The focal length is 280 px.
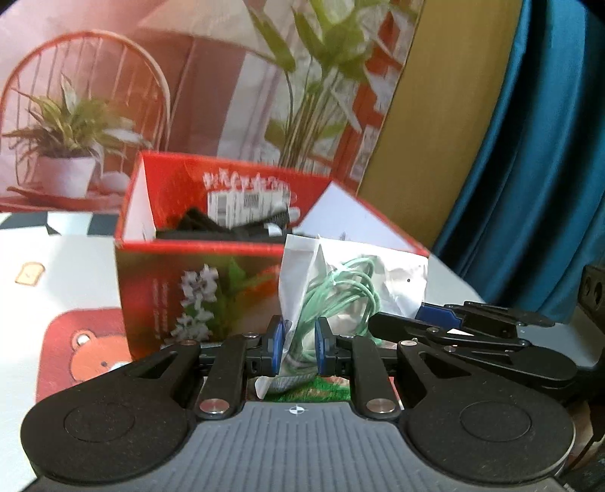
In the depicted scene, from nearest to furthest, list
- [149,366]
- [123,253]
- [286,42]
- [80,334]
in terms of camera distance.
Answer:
[149,366]
[123,253]
[80,334]
[286,42]

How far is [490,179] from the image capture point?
592mm

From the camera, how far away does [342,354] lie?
0.095m

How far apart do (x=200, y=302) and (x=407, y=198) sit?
648mm

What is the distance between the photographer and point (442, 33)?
472 millimetres

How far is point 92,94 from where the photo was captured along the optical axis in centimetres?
33.8

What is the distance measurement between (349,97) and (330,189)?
0.276 meters

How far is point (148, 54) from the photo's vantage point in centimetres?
34.8

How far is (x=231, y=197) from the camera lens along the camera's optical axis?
1.261 feet

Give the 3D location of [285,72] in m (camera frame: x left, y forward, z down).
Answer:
(0.022, 0.474, -0.348)

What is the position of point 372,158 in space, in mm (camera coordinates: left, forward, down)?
(-193, 668, -229)

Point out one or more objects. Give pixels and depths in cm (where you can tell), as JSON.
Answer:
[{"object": "white pouch", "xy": [378, 280]}, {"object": "worktop", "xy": [57, 273], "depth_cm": 24.1}, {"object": "red box", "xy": [197, 288], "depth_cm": 18.5}]

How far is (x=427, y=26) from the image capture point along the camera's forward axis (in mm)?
470

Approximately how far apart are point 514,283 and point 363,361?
1.931 feet

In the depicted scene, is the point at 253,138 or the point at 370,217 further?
the point at 253,138

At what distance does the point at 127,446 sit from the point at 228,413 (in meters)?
0.025

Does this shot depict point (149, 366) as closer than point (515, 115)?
Yes

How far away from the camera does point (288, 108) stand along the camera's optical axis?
0.520 meters
